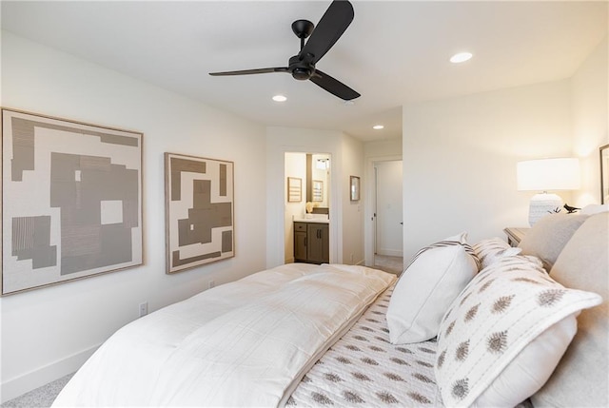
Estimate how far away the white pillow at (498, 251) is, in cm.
139.6
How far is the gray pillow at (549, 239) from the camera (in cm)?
118.2
